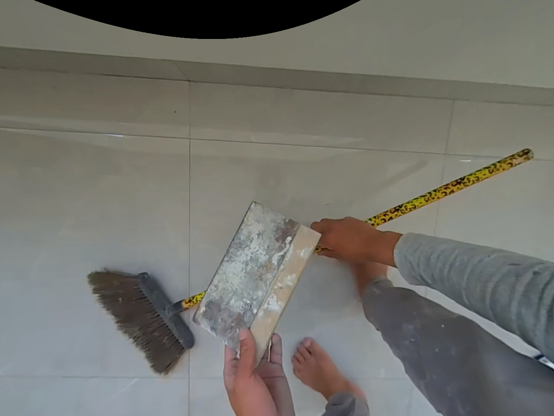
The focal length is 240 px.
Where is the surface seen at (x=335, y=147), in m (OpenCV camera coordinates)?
(0.138, -0.142, 0.564)

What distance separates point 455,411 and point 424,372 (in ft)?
0.154

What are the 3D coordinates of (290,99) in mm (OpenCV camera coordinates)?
(29, -231, 510)

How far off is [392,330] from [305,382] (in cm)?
34.7

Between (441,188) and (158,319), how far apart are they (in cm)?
65.5

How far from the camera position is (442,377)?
0.950ft

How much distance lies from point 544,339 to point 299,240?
247 millimetres

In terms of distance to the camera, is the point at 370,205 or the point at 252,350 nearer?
the point at 252,350

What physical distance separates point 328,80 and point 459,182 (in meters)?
0.318

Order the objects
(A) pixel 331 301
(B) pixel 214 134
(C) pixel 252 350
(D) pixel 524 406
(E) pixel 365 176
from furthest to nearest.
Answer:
(A) pixel 331 301, (E) pixel 365 176, (B) pixel 214 134, (C) pixel 252 350, (D) pixel 524 406

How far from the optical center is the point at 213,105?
52.4cm

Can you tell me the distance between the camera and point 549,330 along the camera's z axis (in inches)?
8.25

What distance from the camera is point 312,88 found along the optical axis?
49.7 centimetres

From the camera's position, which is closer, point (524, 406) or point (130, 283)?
point (524, 406)

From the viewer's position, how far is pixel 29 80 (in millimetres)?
509

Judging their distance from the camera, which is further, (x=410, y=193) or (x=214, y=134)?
(x=410, y=193)

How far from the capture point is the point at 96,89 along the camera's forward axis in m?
0.518

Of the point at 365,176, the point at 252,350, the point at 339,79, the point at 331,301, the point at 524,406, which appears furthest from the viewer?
the point at 331,301

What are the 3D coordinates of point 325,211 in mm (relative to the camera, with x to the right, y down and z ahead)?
(119, 7, 583)

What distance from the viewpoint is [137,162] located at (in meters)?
0.578

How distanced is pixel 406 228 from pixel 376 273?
0.573ft

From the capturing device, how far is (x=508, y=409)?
0.206 m

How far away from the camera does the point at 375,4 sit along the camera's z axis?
0.426 meters
